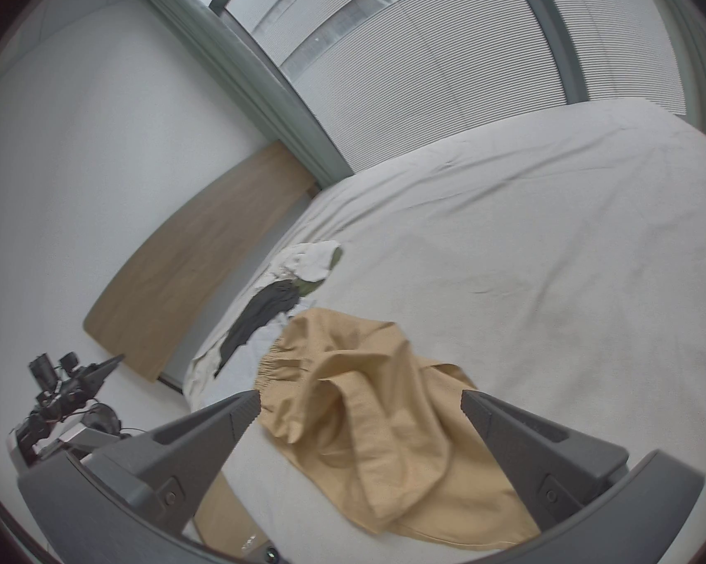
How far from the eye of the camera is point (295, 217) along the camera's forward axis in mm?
1379

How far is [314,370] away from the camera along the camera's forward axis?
9.23 inches

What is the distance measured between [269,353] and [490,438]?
0.365 metres

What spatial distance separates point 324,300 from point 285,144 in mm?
1283

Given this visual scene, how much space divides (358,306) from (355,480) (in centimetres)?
29.0

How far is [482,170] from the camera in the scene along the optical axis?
1.584ft

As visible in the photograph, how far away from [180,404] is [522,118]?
1.987 m

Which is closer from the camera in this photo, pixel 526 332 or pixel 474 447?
pixel 474 447

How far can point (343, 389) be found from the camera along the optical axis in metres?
0.195

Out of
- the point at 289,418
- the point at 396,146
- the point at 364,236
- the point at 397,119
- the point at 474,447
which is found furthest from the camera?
the point at 396,146

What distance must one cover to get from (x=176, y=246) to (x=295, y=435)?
0.999m

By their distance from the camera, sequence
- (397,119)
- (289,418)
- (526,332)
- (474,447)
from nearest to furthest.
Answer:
(474,447) → (526,332) → (289,418) → (397,119)

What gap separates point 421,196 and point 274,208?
919 mm

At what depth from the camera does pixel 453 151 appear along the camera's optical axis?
2.269 feet

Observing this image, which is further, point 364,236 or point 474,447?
point 364,236

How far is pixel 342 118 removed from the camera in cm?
111.6

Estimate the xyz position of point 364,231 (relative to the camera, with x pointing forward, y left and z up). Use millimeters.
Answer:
(622, -32, 150)

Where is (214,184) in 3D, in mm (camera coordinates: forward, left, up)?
(942, 720, 507)

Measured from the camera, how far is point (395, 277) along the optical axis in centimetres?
41.0

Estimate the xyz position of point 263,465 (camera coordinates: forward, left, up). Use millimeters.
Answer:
(277, 156, -311)

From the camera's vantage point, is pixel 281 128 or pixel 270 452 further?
pixel 281 128

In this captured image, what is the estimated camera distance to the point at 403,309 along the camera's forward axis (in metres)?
0.346

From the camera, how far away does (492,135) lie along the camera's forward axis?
614 mm
